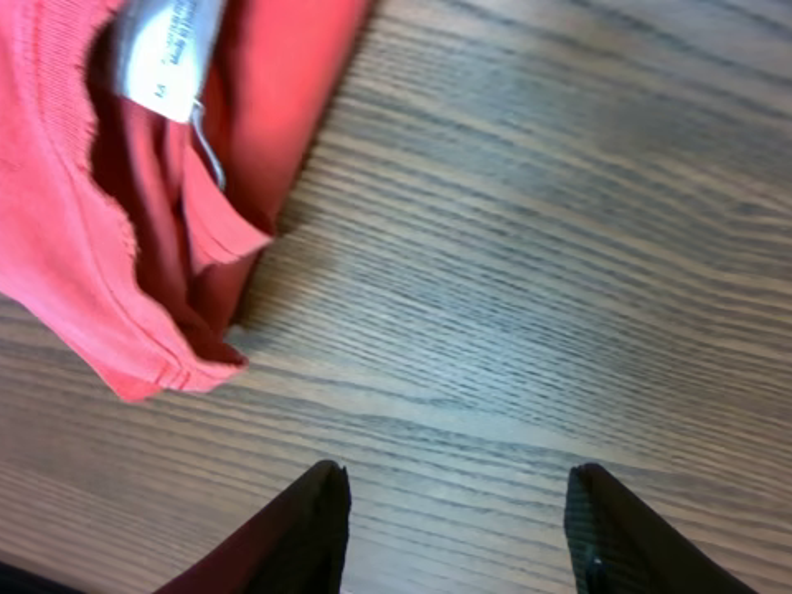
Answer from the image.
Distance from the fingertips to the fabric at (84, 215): thirteen centimetres.
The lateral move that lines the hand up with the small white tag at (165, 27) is seven centimetres to the left.
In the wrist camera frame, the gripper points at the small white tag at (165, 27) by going up.
